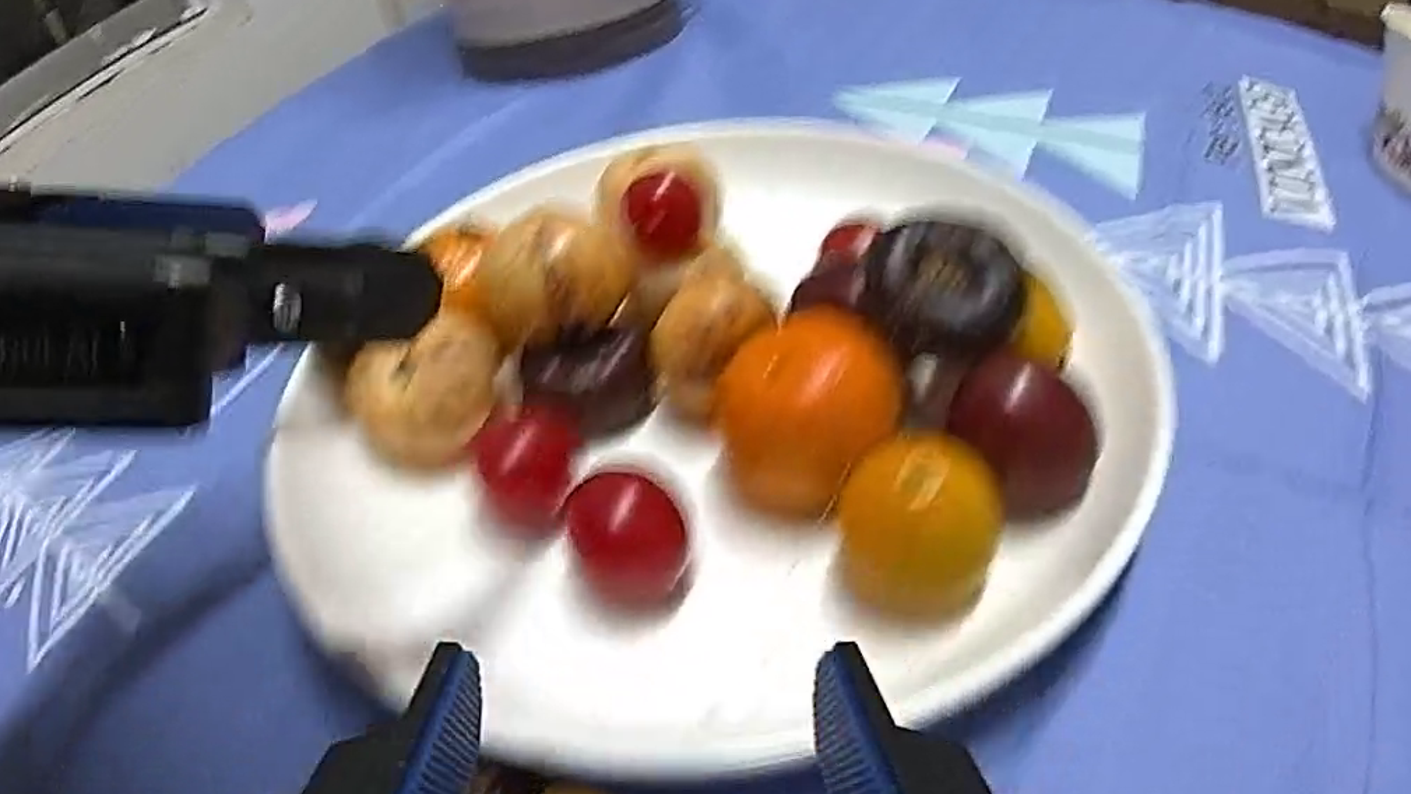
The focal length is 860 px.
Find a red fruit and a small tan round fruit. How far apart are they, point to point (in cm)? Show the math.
Red fruit: at (622, 520), depth ≈ 19.3 cm
Small tan round fruit: at (419, 400), depth ≈ 23.9 cm
Offset in the image plane ≈ 6.6 cm
Depth offset = 23.9 - 19.3 = 4.6 cm
Straight-line distance = sqrt(offset in the image plane^2 + depth offset^2) = sqrt(6.6^2 + 4.6^2) = 8.0 cm
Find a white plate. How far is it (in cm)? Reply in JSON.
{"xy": [389, 565], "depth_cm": 22.6}
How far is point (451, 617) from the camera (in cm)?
21.5
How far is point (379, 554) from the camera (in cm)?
22.8
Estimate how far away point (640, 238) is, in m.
0.249
